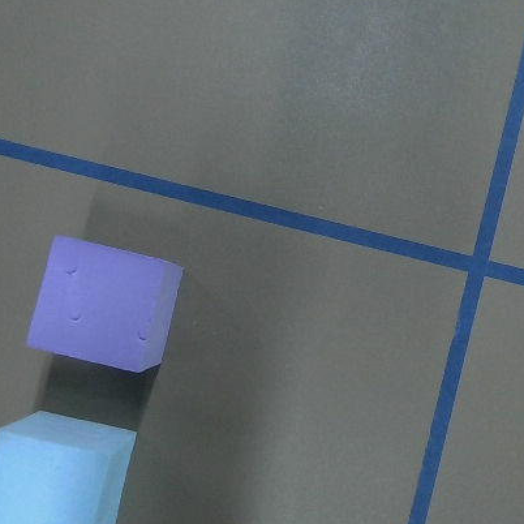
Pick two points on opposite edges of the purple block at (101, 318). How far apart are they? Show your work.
True size ≈ 6.0 cm
Opposite edges: (91, 361), (118, 249)
Size in pixels = sqrt((118 - 91)^2 + (361 - 249)^2) = 115 px
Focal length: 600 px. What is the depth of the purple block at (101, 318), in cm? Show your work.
Distance from the camera = focal length * true size / size in pixels = 600 * 6.0 / 115 = 31.3 cm
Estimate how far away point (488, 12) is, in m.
0.381
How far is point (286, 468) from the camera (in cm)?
36.4
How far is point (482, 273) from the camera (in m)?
0.370
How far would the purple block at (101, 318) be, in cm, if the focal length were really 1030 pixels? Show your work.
Distance from the camera = focal length * true size / size in pixels = 1030 * 6.0 / 115 = 53.7 cm
